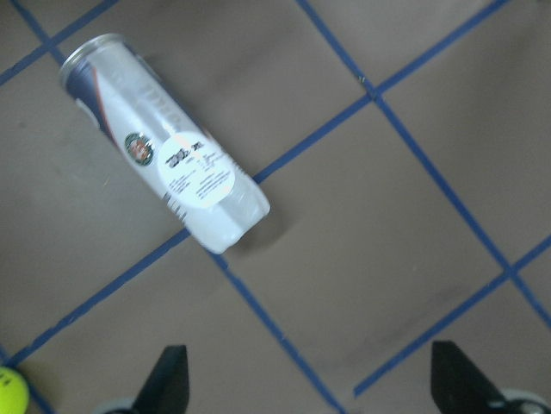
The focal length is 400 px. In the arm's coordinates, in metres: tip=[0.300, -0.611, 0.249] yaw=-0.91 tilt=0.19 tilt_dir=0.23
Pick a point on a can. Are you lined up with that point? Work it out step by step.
Can: at (164, 147)
Where the gripper would land: (271, 281)
Gap right in the picture ≈ -0.092 m
Gap up in the picture ≈ 0.124 m
Picture right, in the arm's axes = (cos(yaw), sin(yaw)) = (cos(-0.91), sin(-0.91)) = (0.614, -0.790)
Picture up, in the arm's axes = (-sin(yaw), cos(yaw)) = (0.790, 0.614)
Move = gap right × picture right + gap up × picture up = -0.092 × (0.614, -0.790) + 0.124 × (0.790, 0.614) = (0.041, 0.149) m
New position = tip + move = (0.300, -0.611) + (0.041, 0.149) = (0.341, -0.462) m
Distance to move = √(0.041² + 0.149²) = 0.155 m
Lined up (within 0.02 m)? 0.155 ≥ 0.02, so no
